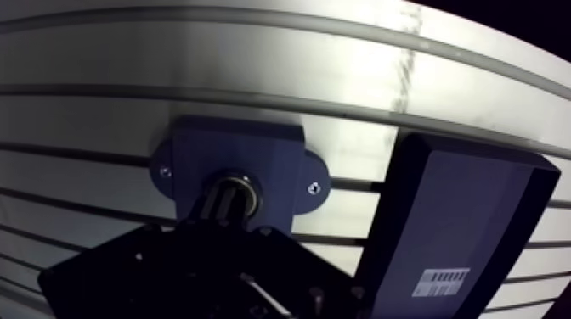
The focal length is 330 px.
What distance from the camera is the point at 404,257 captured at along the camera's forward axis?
0.240 meters

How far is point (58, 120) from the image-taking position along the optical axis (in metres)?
0.195

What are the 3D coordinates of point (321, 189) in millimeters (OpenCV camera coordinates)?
(25, 14, 208)

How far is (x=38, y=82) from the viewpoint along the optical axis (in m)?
0.181

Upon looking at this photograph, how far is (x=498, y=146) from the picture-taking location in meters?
0.195

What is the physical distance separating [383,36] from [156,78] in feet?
0.456

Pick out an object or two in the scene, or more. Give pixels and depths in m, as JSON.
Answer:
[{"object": "white barcode label", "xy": [441, 281], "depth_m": 0.255}]

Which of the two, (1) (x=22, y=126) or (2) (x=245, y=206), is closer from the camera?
(2) (x=245, y=206)

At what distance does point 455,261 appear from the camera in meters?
0.244

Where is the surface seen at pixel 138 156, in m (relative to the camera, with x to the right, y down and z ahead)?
(-0.102, -0.008, 0.215)

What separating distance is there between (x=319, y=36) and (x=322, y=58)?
13 mm

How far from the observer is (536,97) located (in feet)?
0.597

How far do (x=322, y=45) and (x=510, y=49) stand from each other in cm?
13.1

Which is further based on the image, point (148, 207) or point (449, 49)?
point (148, 207)

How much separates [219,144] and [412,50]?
0.413 feet

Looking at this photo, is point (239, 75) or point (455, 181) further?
point (455, 181)

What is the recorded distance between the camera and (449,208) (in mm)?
219

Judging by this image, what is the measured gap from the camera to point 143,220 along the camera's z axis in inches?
9.30
